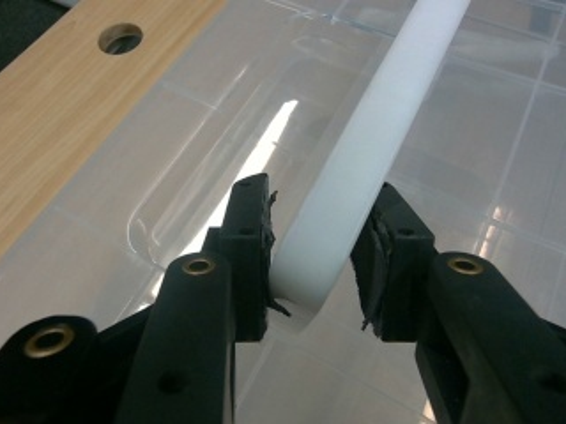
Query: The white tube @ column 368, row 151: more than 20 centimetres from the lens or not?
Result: no
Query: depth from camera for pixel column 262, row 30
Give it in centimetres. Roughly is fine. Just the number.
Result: 42
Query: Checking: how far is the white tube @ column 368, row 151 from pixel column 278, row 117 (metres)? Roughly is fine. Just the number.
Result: 0.28
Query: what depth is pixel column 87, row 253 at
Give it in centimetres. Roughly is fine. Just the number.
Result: 32
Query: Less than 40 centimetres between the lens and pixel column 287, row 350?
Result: yes
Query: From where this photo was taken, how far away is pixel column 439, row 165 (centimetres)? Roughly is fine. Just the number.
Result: 34
